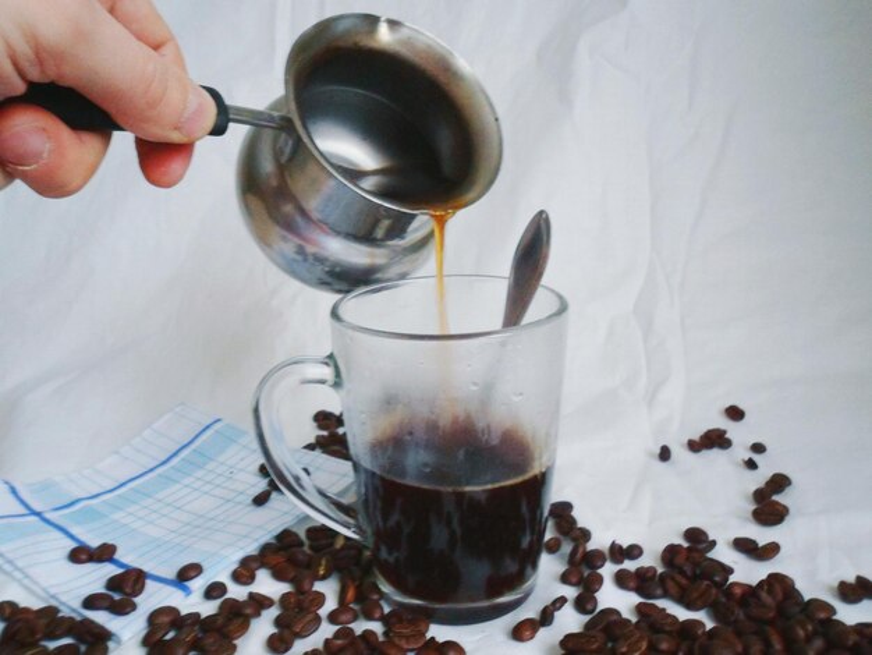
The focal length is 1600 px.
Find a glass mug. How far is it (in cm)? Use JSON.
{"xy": [435, 438], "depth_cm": 51.7}
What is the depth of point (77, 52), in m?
0.496
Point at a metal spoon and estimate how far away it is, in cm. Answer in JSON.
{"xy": [527, 268], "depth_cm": 55.0}
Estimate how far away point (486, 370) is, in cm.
50.9
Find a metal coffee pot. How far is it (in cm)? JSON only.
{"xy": [367, 153], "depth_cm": 60.7}
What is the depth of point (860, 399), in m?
0.698
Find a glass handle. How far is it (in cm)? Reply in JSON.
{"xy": [279, 445], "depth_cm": 54.6}
